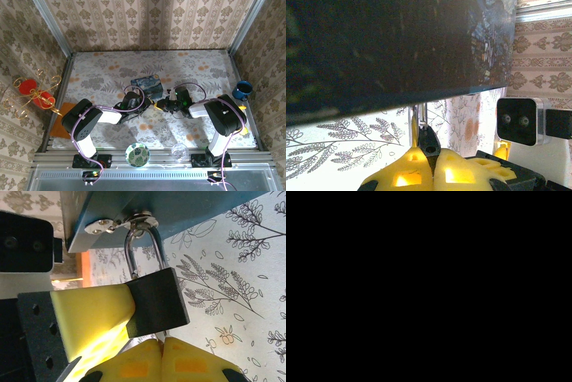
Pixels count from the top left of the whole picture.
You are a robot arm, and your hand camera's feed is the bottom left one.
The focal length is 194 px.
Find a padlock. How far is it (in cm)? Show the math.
Pixel: (155, 301)
Opposite edges: (133, 223), (159, 331)
Apparent span = √((159 − 133)² + (331 − 223)²) = 111 px
Actual span ≈ 5.5 cm
Distance from the camera = focal length × actual span / apparent span = 194 × 5.5 / 111 = 9.6 cm
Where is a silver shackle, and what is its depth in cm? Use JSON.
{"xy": [143, 250], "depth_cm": 20.4}
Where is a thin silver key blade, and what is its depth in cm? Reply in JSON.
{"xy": [165, 334], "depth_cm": 9.4}
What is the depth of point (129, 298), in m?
0.092
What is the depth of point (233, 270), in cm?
10.6
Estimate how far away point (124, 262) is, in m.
0.260
